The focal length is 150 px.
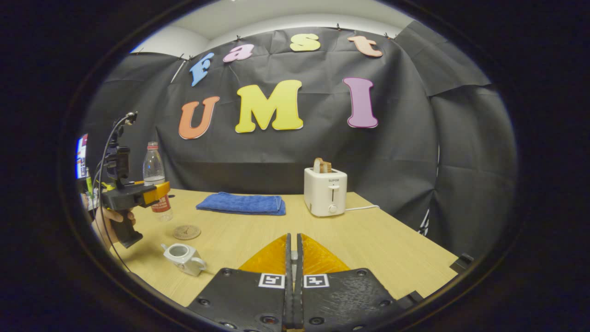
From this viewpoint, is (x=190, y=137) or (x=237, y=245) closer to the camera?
(x=237, y=245)

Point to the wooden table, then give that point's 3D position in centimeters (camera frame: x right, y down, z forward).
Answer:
(377, 240), at (21.4, 21.2, 30.6)

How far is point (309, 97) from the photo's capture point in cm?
66.4

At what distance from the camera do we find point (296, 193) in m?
0.740

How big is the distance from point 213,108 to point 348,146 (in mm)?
827

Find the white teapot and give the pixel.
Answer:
(185, 258)

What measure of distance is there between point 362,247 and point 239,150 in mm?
714

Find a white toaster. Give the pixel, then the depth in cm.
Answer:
(325,192), 46.6 cm

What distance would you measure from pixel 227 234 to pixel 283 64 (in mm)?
998

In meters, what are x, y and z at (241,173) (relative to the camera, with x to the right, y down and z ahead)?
(-0.283, 0.024, 0.731)

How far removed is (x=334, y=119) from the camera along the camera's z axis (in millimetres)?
646

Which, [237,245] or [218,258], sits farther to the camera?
[237,245]

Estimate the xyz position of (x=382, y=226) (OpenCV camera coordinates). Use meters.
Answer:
(0.268, 0.201, 0.372)

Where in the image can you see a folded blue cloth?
(240, 203)

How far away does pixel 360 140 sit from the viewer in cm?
64.0

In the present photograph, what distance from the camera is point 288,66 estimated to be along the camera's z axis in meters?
0.679

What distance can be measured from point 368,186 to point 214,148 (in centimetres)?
85.8

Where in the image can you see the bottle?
(155, 177)

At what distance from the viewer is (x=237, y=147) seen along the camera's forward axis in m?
0.730

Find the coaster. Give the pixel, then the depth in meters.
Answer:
[186,232], 0.311 meters

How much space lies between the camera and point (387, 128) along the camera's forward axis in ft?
1.921

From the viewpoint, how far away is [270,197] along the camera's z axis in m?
0.643

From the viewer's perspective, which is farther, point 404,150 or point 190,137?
point 190,137
